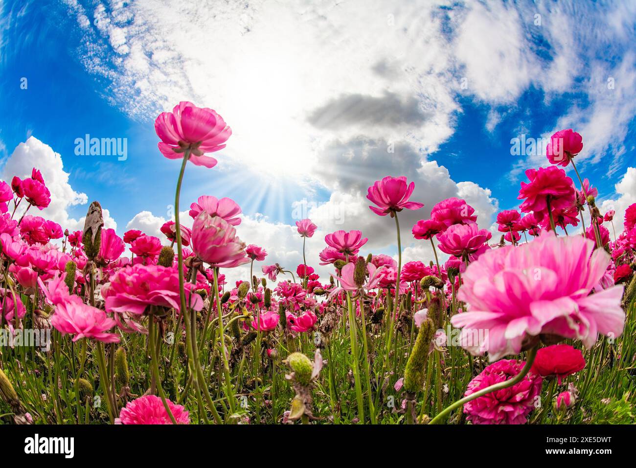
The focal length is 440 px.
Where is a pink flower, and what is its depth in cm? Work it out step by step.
Location: (538, 294)
Endpoints: (451, 319), (621, 286)
Apparent size = √((621 − 451)² + (319 − 286)²) = 173 px
Actual size ≈ 10.2 cm
Depth = focal length × actual size ÷ apparent size = 440 × 10.2 ÷ 173 = 25.9 cm
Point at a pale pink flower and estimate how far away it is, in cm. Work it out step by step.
Location: (191, 133)
Endpoints: (154, 126), (226, 139)
Apparent size = √((226 − 154)² + (139 − 126)²) = 73 px
Actual size ≈ 6.9 cm
Depth = focal length × actual size ÷ apparent size = 440 × 6.9 ÷ 73 = 41.6 cm
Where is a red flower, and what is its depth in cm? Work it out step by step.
Location: (558, 361)
Endpoints: (532, 364), (584, 359)
Apparent size = √((584 − 532)² + (364 − 359)²) = 52 px
Actual size ≈ 5.5 cm
Depth = focal length × actual size ÷ apparent size = 440 × 5.5 ÷ 52 = 46.5 cm
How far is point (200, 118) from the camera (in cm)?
41.2
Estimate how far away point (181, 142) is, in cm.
42.0
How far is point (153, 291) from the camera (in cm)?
36.8
